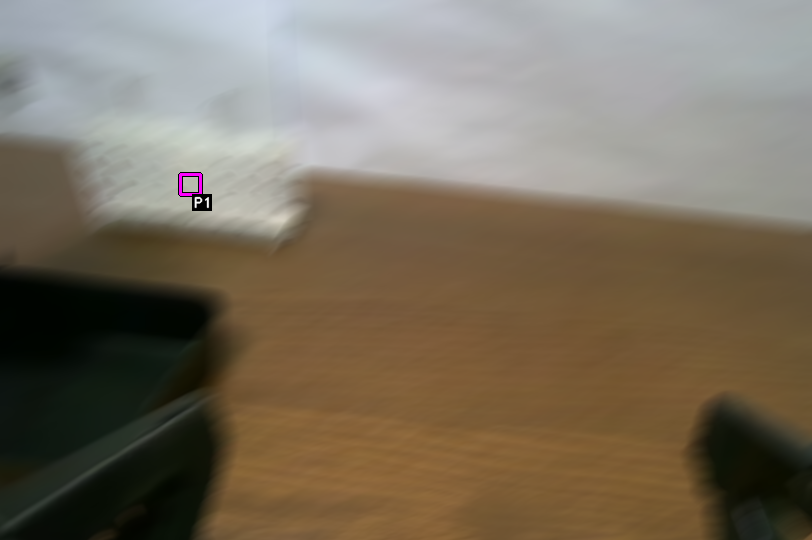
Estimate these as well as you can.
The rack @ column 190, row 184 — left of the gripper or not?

yep

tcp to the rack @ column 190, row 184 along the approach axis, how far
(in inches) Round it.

14

